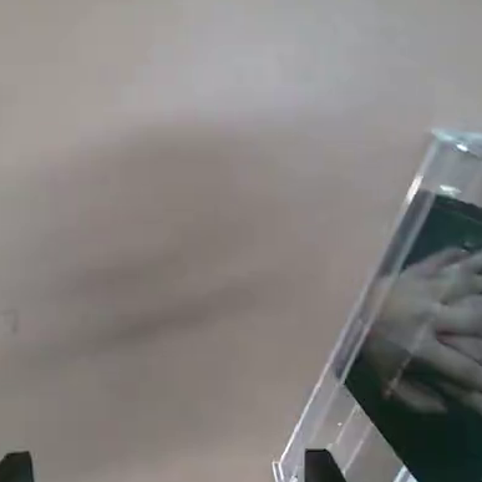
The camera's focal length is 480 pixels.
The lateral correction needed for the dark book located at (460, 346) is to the right.
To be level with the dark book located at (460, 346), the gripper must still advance 13.8 centimetres.
